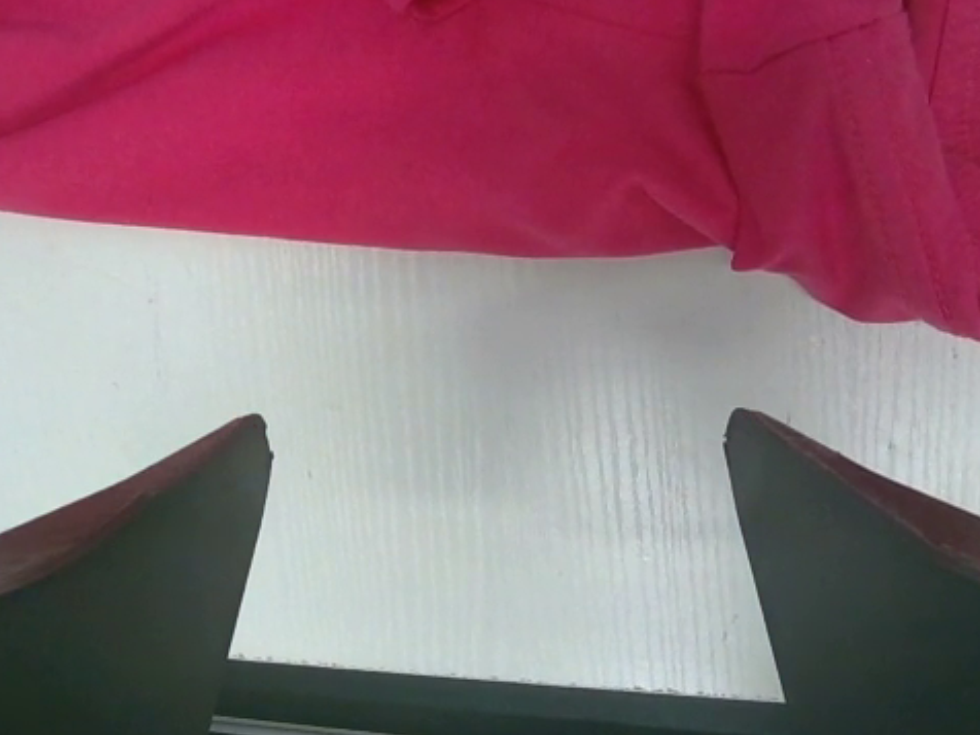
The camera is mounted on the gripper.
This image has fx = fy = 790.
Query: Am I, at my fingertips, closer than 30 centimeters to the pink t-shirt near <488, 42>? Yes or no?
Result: yes
